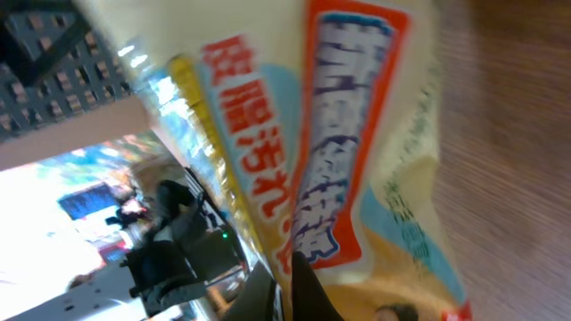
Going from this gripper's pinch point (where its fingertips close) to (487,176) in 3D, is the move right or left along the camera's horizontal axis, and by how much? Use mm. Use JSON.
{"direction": "right", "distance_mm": 96}

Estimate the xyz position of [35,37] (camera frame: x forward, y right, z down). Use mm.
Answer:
(221, -190, -94)

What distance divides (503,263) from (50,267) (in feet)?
9.290

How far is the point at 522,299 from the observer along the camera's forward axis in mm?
143

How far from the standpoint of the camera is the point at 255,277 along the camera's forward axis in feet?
0.240

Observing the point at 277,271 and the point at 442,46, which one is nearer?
the point at 277,271

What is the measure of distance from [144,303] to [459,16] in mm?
407

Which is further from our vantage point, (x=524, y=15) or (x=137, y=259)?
(x=137, y=259)

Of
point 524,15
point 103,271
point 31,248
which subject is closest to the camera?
point 524,15

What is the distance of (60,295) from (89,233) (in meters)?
2.295

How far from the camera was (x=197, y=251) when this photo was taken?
1.345 ft

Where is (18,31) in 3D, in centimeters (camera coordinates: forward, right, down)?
(21.5, -19.8, -9.6)

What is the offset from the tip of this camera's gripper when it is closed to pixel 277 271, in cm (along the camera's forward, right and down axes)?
(-1.7, -0.1, -0.5)

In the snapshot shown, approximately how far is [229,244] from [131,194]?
210.4 centimetres

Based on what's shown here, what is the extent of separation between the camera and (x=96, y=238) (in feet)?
7.329

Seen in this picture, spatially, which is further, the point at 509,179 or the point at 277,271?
the point at 509,179

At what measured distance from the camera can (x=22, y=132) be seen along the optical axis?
0.356 m

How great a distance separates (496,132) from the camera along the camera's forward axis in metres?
0.124

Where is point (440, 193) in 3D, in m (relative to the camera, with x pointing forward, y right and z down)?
(0.158, 0.086, 0.019)

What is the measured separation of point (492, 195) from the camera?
13.6 centimetres

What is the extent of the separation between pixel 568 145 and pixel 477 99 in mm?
35

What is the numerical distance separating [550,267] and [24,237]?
2.866 m

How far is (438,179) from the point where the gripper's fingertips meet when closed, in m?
0.106

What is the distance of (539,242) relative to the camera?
0.127 m

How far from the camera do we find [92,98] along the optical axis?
1.296 ft

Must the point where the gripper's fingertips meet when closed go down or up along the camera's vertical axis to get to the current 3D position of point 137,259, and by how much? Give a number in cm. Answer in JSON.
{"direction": "down", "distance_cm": 9.3}

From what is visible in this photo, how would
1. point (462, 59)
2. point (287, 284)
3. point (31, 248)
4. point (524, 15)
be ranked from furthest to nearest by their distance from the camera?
1. point (31, 248)
2. point (462, 59)
3. point (524, 15)
4. point (287, 284)
